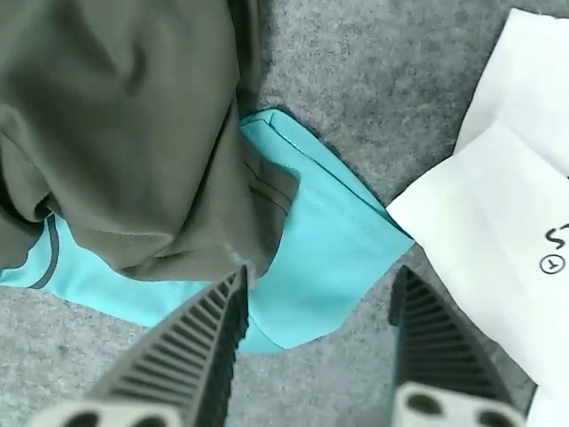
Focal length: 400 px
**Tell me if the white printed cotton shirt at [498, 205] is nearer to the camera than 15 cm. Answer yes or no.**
no

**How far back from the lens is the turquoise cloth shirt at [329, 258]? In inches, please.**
8.8 in

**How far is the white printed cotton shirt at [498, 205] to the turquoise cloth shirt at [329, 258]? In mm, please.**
93 mm

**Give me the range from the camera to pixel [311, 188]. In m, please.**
0.214 m

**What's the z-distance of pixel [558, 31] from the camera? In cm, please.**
19.8 cm

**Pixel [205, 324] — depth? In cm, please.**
9.9 cm

